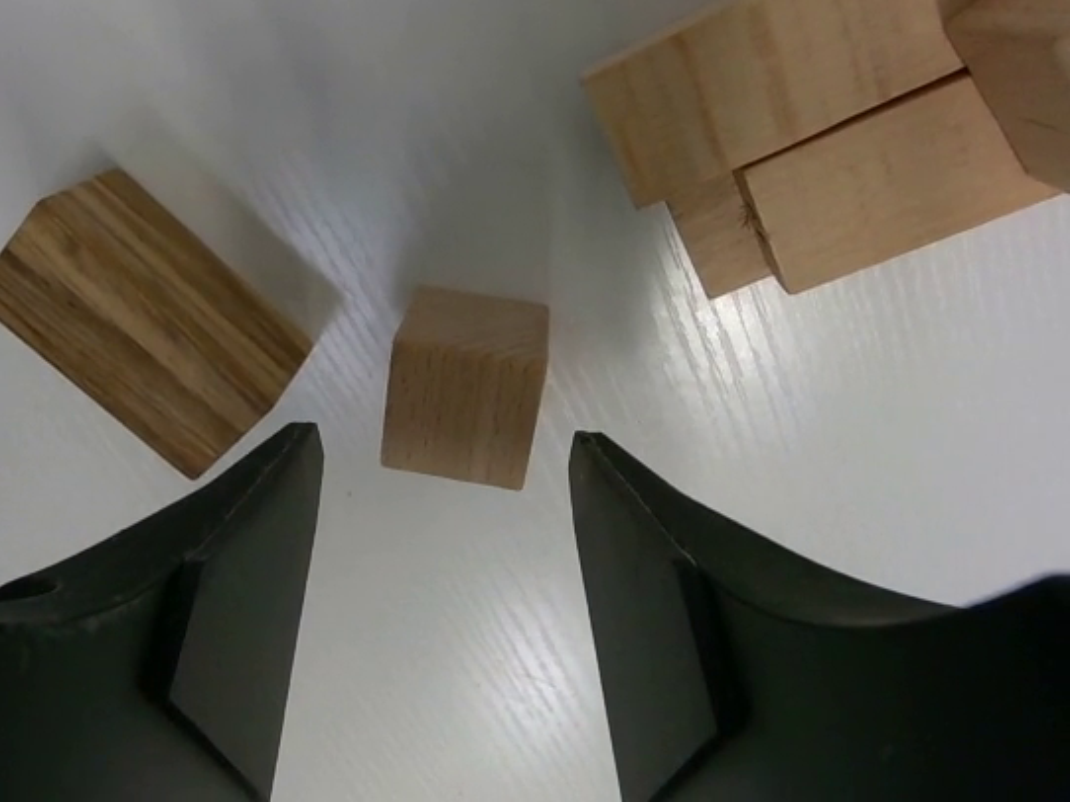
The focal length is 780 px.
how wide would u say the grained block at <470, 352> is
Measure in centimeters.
2.9 cm
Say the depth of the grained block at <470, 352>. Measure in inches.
5.8 in
